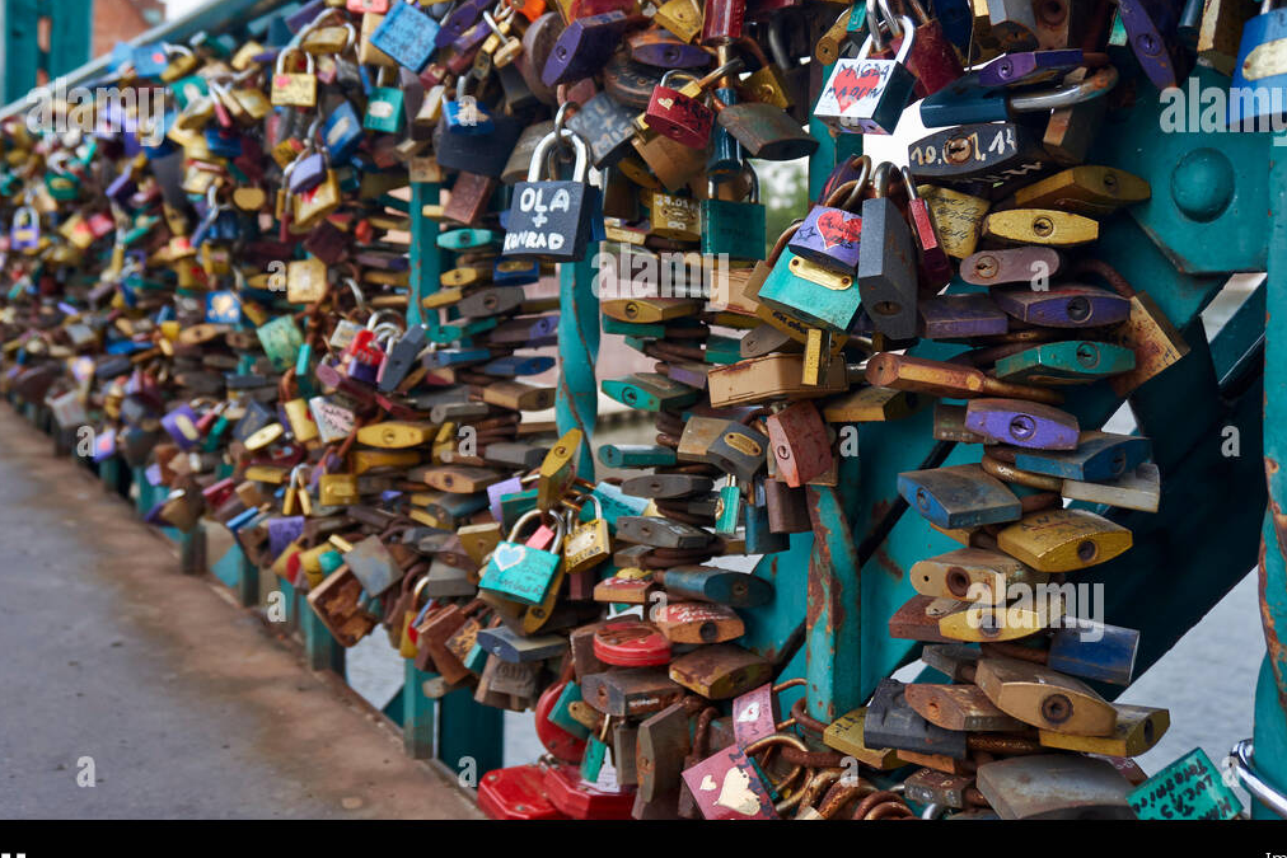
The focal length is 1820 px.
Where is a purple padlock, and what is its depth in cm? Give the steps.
Position in the image: (1023, 423)
Opposite edges: (964, 413), (1077, 434)
Size in the image = sqrt((1077 - 964)**2 + (434 - 413)**2) = 115 px
Physical size ~ 5.1 cm
Distance from the camera = focal length * physical size / size in the image = 1820 * 5.1 / 115 = 80.7 cm
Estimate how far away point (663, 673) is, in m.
1.07
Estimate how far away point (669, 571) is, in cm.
107.2
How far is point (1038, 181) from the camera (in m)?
0.82
